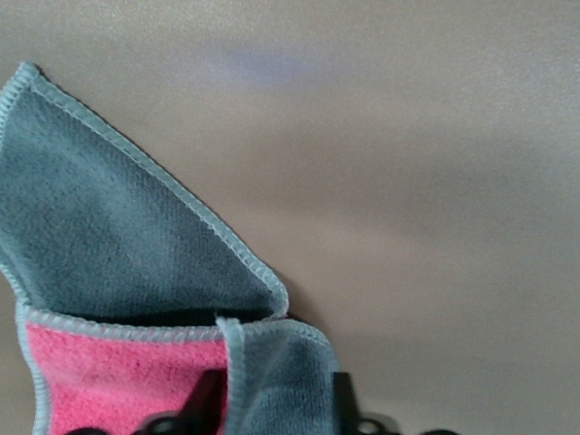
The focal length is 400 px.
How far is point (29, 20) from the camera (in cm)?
13.6
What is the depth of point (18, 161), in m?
0.150
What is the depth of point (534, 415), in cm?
20.0
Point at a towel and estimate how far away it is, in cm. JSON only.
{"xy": [143, 296], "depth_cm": 14.6}
